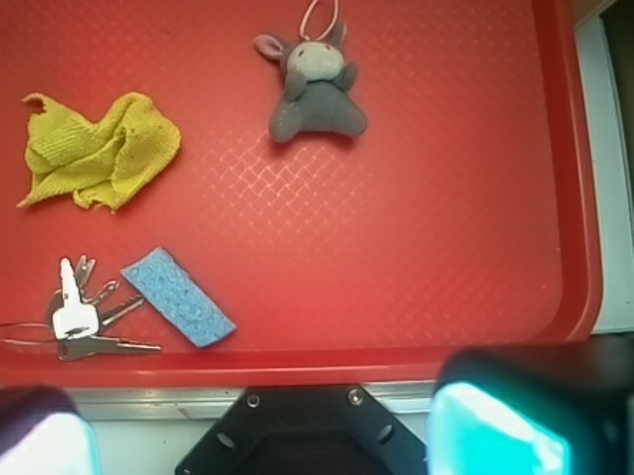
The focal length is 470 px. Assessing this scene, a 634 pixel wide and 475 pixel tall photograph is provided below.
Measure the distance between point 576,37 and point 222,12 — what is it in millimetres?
244

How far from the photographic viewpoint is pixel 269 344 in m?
0.285

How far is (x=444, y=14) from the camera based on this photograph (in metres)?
0.323

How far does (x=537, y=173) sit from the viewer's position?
0.317m

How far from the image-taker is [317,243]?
295mm

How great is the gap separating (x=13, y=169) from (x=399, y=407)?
28.5 centimetres

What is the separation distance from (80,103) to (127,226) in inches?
3.42

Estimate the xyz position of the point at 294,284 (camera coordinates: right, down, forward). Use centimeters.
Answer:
(-1.3, 2.9, 29.1)

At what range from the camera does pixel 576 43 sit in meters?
0.334

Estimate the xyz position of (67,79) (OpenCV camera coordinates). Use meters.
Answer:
(-0.161, -0.104, 0.289)

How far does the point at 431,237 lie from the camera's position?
304 mm

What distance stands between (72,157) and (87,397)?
143 mm

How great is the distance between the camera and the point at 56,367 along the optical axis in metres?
0.259

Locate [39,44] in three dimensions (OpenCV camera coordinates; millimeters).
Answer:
(-182, -129, 290)

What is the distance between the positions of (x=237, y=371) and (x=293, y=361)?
0.034 m

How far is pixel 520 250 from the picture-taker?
31.0 centimetres

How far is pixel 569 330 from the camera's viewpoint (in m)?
0.300

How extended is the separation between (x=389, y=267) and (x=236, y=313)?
99 millimetres
